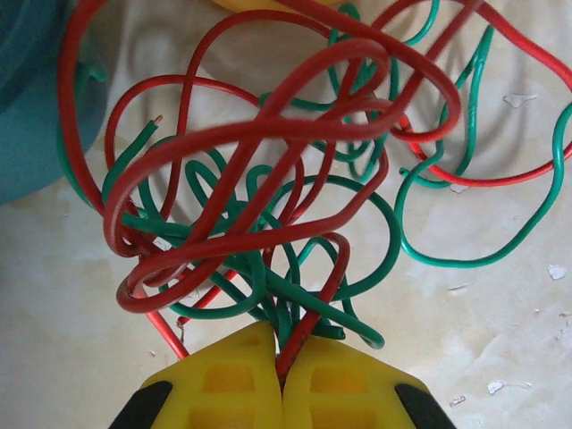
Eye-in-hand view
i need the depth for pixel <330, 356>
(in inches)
2.9 in.
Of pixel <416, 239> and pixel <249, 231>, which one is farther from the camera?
Pixel <416, 239>.
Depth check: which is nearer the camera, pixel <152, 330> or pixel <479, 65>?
Pixel <152, 330>.
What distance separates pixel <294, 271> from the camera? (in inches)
4.4 in.
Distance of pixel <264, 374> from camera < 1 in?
No.
